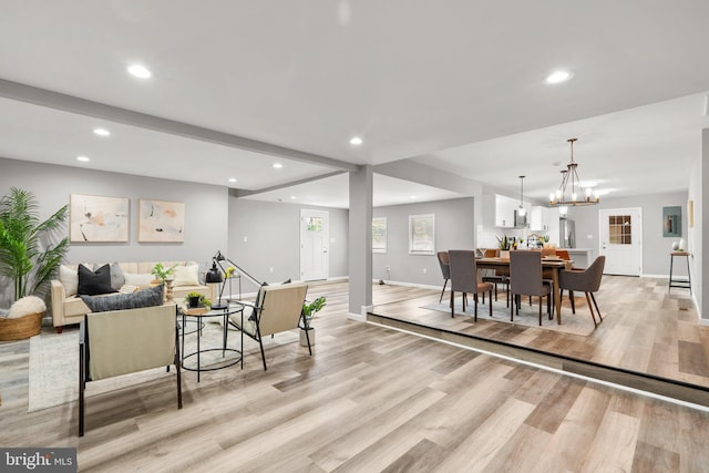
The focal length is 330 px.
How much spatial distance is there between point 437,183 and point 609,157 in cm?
274

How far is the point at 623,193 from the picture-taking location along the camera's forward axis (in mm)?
9297

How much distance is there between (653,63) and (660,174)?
630cm

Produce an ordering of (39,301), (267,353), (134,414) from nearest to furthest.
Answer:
(134,414) < (267,353) < (39,301)

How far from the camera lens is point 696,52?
2033 mm

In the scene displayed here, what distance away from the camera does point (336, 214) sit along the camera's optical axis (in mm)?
10008

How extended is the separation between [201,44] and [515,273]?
166 inches

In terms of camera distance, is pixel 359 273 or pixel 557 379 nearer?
pixel 557 379

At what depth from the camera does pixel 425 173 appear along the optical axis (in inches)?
239

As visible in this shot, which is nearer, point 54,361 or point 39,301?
point 54,361

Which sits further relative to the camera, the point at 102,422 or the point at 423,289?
the point at 423,289

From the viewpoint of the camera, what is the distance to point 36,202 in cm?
479

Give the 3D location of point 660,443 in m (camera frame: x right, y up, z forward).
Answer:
(1.83, -1.24, 1.99)

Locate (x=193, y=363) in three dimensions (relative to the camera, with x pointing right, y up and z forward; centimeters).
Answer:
(-159, -126, 328)

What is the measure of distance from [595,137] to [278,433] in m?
4.97

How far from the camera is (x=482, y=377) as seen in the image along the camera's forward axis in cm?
296

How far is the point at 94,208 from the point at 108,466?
4.78m

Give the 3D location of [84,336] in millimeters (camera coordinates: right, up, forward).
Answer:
(-1796, -664, 2217)

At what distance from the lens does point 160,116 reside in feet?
10.2

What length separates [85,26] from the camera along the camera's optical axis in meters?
1.82

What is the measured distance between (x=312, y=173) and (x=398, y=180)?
1.44 meters

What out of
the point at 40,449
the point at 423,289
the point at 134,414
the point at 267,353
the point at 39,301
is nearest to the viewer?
the point at 40,449

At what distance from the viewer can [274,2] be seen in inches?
65.3
